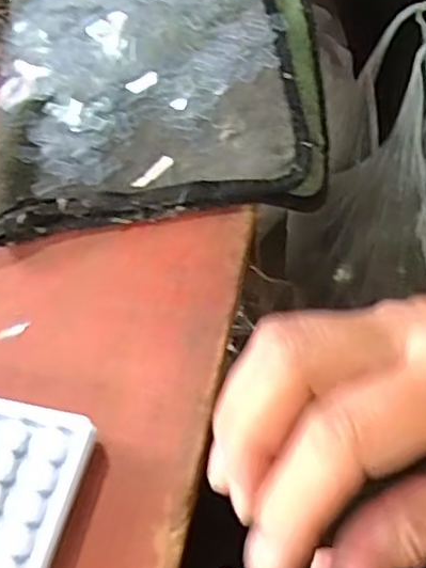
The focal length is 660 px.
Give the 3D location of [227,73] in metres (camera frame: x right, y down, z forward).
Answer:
(0.009, -0.121, 0.372)

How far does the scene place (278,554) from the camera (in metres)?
0.178

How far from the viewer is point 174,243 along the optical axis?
0.323 meters

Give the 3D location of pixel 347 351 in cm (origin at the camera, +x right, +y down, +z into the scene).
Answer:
(3.8, 1.9, 18.8)

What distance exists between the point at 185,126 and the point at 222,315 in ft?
0.383

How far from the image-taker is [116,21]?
0.387 meters

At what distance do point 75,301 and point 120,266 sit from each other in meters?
0.027

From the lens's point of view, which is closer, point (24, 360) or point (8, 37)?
point (24, 360)

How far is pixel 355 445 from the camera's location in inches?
6.75

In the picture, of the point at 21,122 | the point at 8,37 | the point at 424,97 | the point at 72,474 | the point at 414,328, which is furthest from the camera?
the point at 424,97

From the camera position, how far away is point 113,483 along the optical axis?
26.1 cm

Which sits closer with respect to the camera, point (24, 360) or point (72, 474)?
point (72, 474)

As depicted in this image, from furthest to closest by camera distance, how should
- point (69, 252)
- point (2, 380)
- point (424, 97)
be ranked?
point (424, 97), point (69, 252), point (2, 380)

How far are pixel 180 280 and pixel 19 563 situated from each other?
13.6 cm

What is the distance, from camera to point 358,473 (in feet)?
0.564

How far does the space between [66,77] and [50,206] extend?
0.307ft

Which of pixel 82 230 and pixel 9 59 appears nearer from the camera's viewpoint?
pixel 82 230

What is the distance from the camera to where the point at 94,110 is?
36.2 cm

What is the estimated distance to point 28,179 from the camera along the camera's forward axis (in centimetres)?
33.8

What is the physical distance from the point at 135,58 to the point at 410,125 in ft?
1.412

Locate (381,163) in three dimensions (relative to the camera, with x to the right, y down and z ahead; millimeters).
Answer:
(182, -130, 709)

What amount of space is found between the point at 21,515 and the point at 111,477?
37mm

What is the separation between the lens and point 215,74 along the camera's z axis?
372 millimetres
